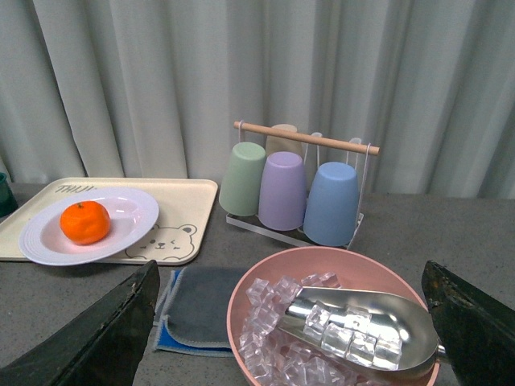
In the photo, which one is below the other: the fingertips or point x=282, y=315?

point x=282, y=315

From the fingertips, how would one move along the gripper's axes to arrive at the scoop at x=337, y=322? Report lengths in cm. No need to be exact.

right: 7, down: 20 and forward: 14

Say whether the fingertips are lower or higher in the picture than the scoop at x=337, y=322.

higher

